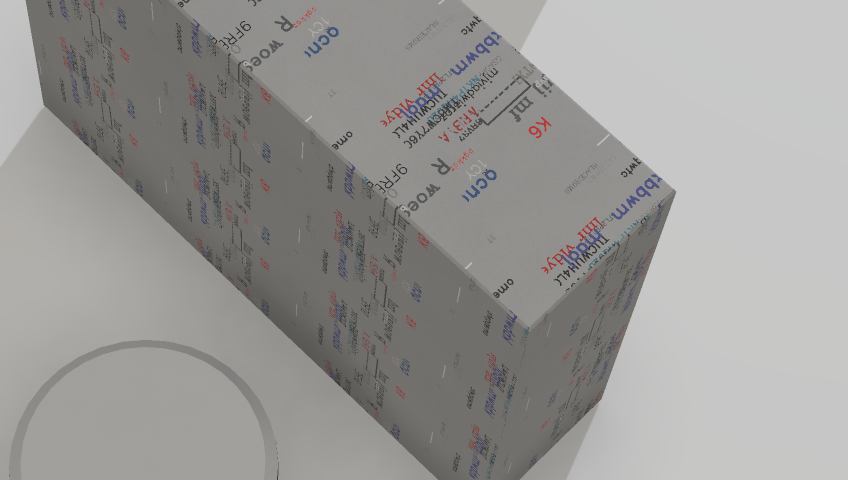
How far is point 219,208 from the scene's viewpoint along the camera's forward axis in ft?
2.732

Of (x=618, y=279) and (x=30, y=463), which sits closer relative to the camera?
(x=618, y=279)

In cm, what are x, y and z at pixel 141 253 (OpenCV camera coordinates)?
(-9.6, 0.5, 88.6)

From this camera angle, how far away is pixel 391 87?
2.374ft

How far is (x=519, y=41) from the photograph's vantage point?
926mm

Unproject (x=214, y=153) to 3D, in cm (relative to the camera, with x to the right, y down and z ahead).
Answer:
(-6.4, -2.7, 79.7)

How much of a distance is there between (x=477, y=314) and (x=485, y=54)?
0.073 metres

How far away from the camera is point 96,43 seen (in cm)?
80.9

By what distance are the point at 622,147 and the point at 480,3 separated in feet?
0.727

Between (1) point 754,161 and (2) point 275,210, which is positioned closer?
(2) point 275,210

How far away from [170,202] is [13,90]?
0.080m

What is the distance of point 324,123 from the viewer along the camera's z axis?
0.718 m

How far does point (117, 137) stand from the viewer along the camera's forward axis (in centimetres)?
86.4

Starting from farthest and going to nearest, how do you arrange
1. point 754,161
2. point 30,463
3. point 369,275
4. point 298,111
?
point 754,161
point 30,463
point 369,275
point 298,111

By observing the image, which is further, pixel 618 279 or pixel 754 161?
pixel 754 161

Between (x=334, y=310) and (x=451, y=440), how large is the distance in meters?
0.055

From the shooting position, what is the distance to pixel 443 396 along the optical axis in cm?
79.3

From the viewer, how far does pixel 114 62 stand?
80.9 cm

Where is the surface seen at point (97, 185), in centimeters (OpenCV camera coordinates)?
(-11.2, -1.9, 89.5)

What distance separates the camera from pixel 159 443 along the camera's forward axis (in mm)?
823

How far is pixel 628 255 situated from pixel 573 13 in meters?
0.220

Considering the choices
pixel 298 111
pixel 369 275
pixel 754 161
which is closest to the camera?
pixel 298 111

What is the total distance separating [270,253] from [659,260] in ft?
0.486
